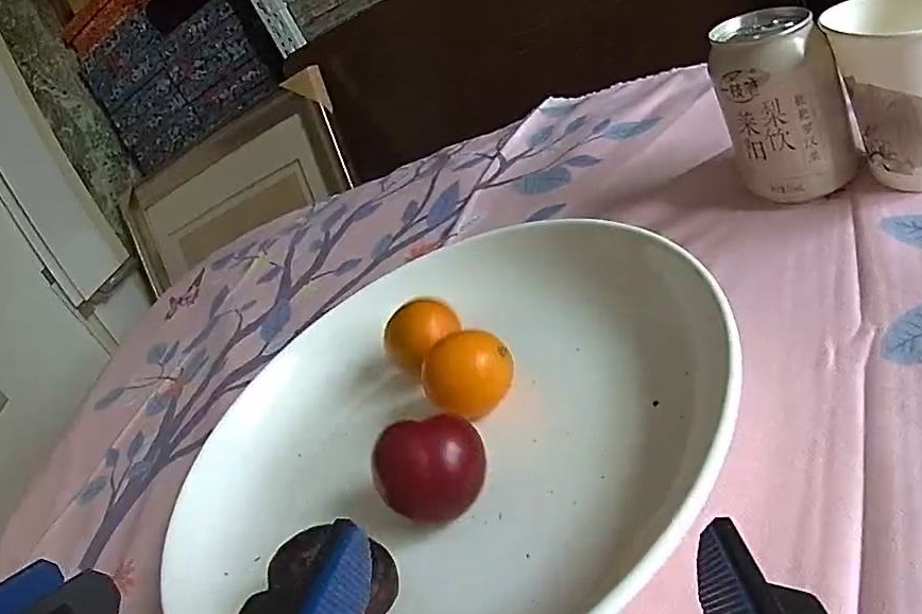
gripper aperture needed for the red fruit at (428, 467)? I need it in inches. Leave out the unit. 1.6
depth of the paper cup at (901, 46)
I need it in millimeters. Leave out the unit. 217
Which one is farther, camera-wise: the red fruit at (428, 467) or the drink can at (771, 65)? drink can
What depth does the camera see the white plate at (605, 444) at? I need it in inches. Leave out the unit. 9.2
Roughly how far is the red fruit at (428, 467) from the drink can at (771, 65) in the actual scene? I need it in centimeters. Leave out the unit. 22.7
